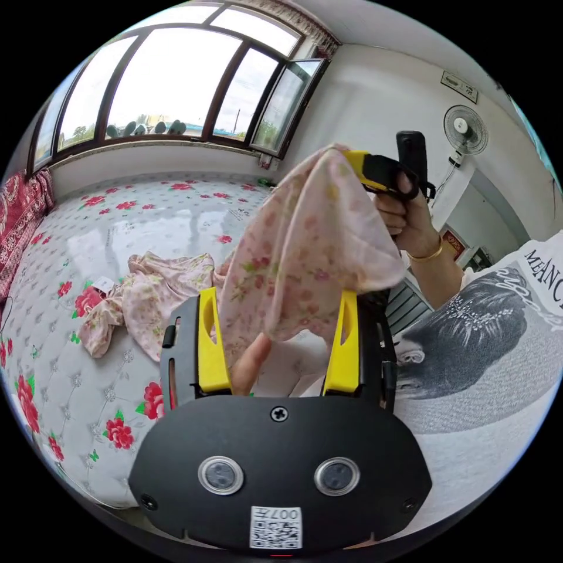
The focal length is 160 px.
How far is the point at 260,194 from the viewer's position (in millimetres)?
1637

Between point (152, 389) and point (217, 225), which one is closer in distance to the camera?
point (152, 389)

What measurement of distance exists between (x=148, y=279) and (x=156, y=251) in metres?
0.205

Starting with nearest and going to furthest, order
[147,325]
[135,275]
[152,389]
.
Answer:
[152,389], [147,325], [135,275]

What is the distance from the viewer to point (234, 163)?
1.694 m

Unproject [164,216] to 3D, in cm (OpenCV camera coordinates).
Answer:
(-70.4, -40.9, 77.5)

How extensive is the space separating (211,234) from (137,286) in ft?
1.690

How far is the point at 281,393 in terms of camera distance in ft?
1.292

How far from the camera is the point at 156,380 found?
293 millimetres

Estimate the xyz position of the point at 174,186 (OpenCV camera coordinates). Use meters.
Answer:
(-0.972, -0.876, 1.122)

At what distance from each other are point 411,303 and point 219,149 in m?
2.739

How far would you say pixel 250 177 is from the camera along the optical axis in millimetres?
2013

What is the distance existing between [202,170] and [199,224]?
4.181ft

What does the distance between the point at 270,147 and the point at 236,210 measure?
4.543 ft

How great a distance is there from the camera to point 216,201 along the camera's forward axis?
113.5cm

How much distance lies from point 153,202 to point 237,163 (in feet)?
4.417

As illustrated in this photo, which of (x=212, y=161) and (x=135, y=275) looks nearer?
(x=135, y=275)

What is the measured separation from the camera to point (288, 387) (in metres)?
0.411

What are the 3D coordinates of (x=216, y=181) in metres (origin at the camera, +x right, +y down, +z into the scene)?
(-0.750, -1.154, 1.536)

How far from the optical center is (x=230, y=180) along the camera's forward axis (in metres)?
1.736

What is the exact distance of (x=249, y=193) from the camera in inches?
60.99

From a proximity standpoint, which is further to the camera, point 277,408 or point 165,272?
point 165,272

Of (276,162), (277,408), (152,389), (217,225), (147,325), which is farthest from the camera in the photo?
(276,162)
